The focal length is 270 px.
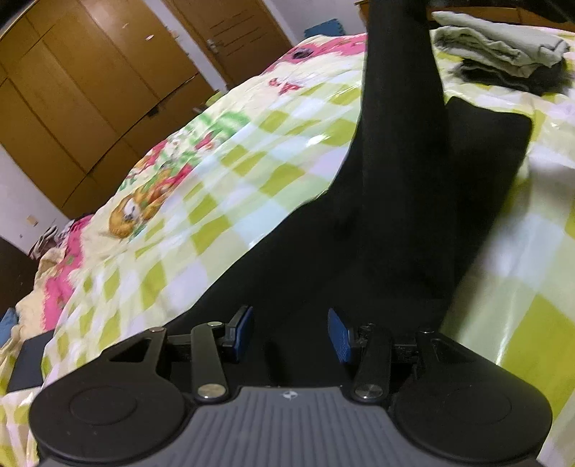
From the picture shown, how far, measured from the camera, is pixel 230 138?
0.555 meters

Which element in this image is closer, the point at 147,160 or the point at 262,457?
the point at 262,457

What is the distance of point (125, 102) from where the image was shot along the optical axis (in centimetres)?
156.0

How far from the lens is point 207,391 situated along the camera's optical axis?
6.0 centimetres

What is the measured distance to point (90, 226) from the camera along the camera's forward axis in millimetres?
801

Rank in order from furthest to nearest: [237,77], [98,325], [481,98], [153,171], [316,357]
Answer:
1. [237,77]
2. [153,171]
3. [98,325]
4. [481,98]
5. [316,357]

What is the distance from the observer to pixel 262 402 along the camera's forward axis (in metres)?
0.057

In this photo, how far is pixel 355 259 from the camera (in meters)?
0.171

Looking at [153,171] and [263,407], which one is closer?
[263,407]

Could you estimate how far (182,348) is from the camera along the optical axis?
9.0 centimetres

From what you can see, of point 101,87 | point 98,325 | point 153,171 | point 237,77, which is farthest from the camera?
point 237,77

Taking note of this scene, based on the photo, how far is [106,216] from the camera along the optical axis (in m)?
0.766

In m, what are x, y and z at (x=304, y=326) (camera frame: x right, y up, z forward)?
(0.009, -0.047, 0.161)

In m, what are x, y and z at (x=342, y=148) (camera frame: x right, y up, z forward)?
(0.065, 0.126, 0.313)

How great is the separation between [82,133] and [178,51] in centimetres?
99.4

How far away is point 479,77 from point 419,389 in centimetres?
44.0

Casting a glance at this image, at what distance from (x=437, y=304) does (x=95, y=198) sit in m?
2.428

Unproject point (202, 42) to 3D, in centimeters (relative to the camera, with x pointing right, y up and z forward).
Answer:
(-85.9, 202.7, 194.2)

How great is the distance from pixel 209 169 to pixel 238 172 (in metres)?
0.122

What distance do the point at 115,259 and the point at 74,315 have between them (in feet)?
0.600

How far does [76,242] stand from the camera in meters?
0.836

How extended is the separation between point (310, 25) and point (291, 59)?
5.941 feet

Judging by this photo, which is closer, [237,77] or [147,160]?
[147,160]
